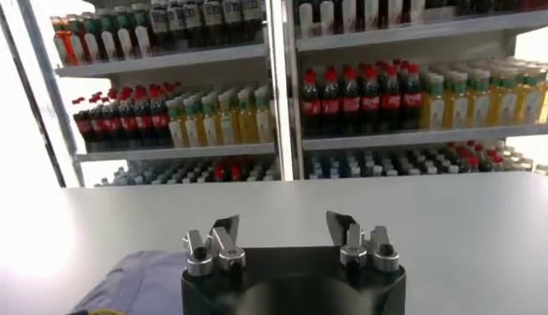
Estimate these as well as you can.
Camera-to-point at (51, 177) range?
a. 910 mm
b. 2077 mm
c. 3137 mm
d. 1375 mm
b

Would the point at (13, 209) be more than 300 mm from the camera in this shot?
a. Yes
b. No
a

Give me the depth of the point at (184, 109).
a. 1847 mm
b. 1155 mm
c. 2956 mm
b

How much distance separates the camera from the point at (75, 32)?
a. 1114 mm
b. 609 mm
c. 333 mm
a

Range to the point at (89, 86)?
a. 860 mm
b. 1218 mm
c. 1726 mm
c

